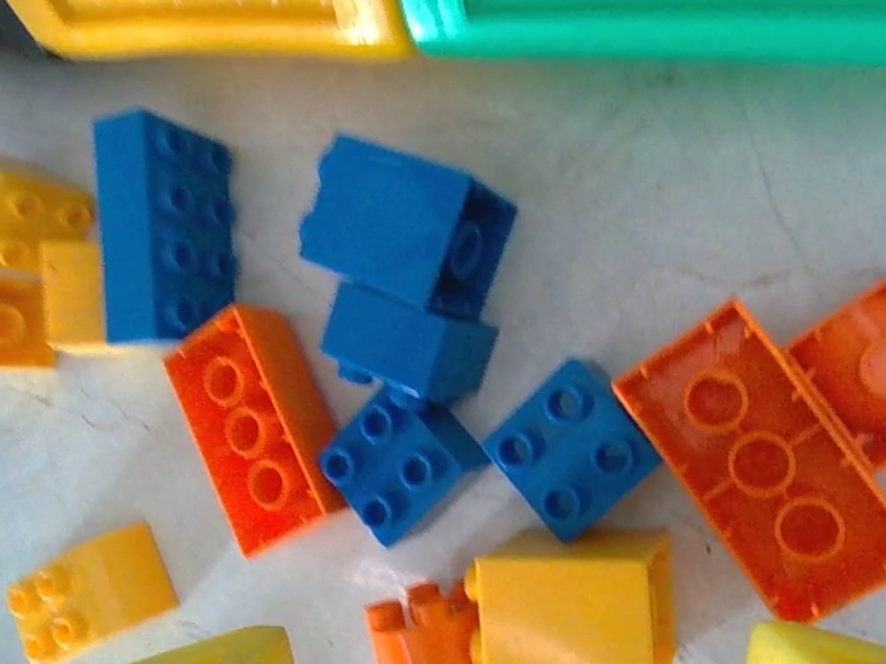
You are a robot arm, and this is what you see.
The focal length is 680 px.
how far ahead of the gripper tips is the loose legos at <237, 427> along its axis Approx. 99mm.
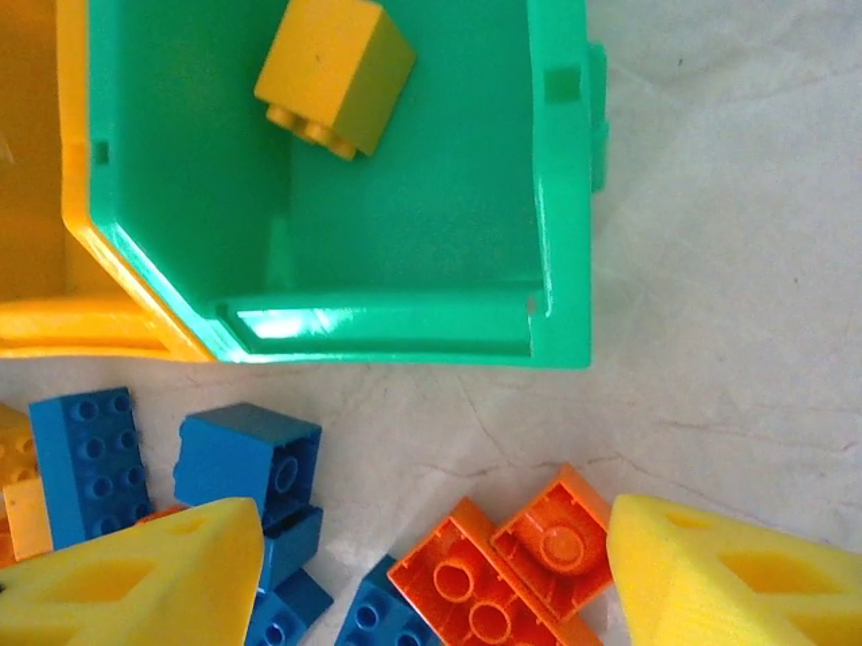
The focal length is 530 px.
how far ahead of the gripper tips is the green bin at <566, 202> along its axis Approx. 33mm.
